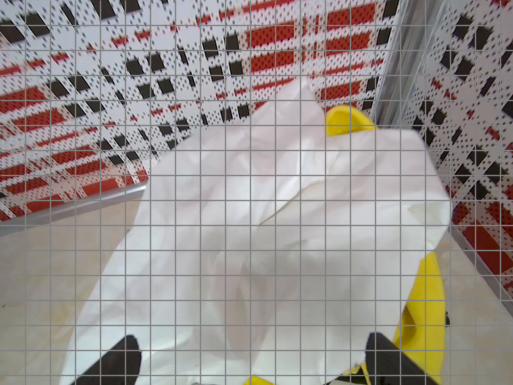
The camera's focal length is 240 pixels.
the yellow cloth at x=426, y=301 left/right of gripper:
Right
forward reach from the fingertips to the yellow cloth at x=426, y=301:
5.1 cm
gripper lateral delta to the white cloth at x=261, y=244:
Right by 0.6 cm
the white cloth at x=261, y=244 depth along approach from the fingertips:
8.7 cm
